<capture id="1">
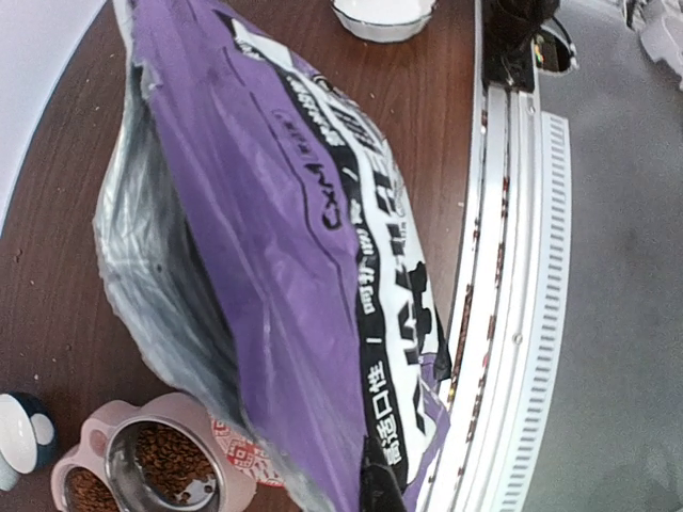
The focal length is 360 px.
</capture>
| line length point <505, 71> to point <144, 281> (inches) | 18.2 |
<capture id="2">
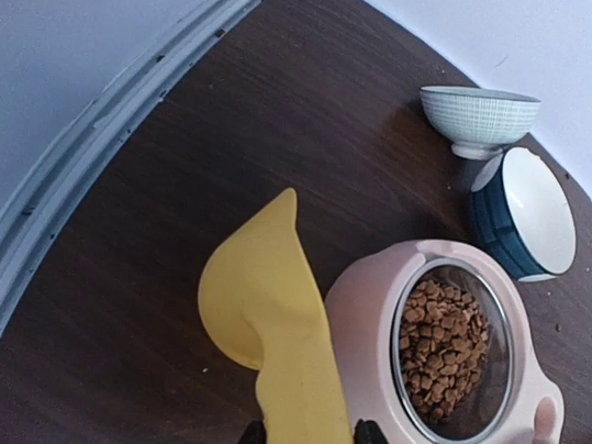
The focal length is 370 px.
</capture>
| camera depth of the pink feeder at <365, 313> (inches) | 7.6 |
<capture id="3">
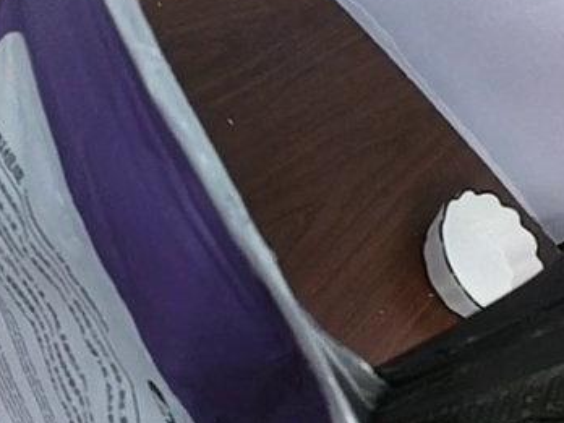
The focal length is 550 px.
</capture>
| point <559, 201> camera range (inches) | 25.5 |
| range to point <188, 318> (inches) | 3.7 |
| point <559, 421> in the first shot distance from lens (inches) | 12.7 |
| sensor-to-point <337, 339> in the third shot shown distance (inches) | 17.1 |
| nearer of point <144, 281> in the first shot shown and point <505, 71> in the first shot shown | point <144, 281> in the first shot shown |
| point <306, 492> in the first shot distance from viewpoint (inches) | 2.5 |
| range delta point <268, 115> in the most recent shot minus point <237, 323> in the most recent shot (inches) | 16.7 |
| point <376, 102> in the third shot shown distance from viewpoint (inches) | 23.0 |
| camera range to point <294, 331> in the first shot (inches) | 3.0 |
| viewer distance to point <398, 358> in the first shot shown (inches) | 4.7 |
